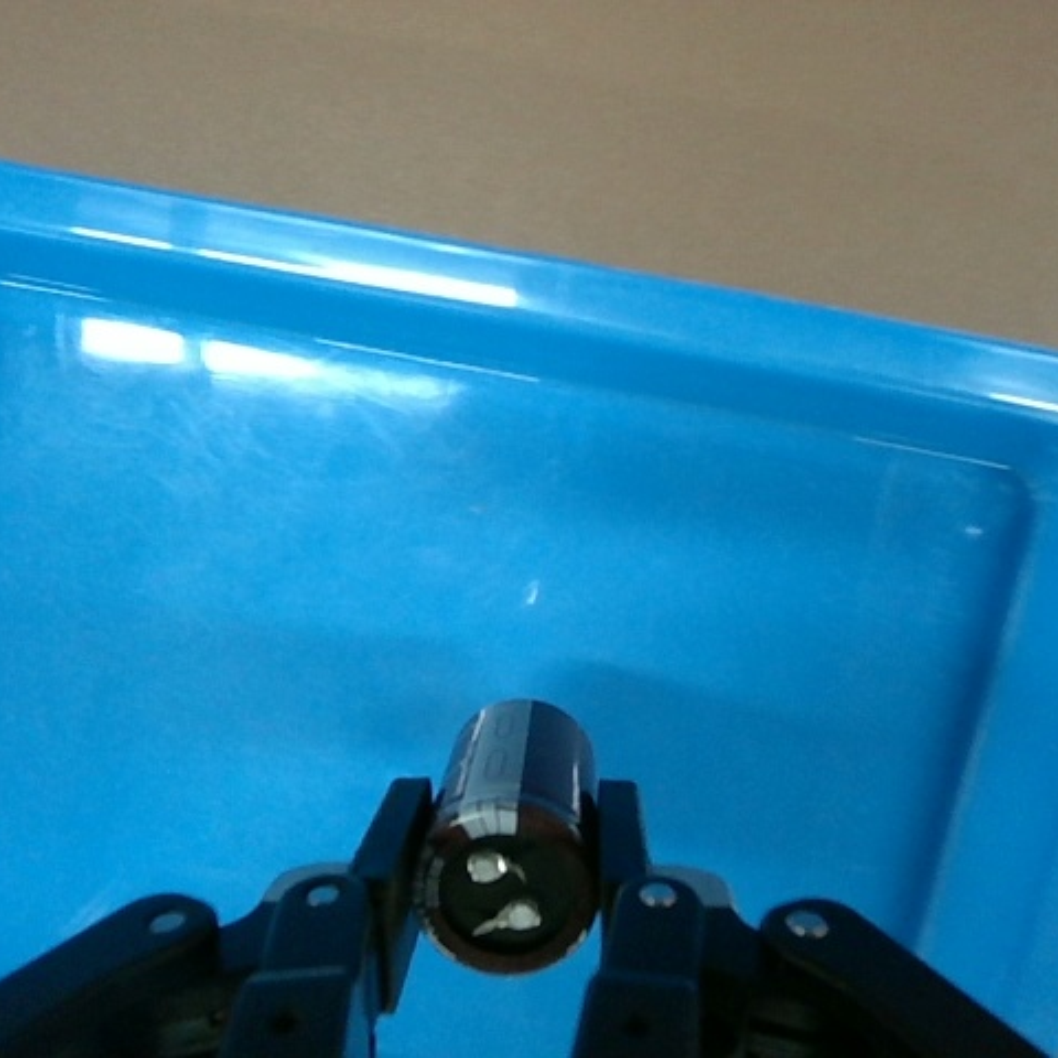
Before I do anything, I need to know how wide the capacitor is.
Roughly 0.025 m
Check the length of the capacitor.
Roughly 0.050 m
How far off is the capacitor at (x=505, y=876) from the blue tray at (x=236, y=497)?
Roughly 0.123 m
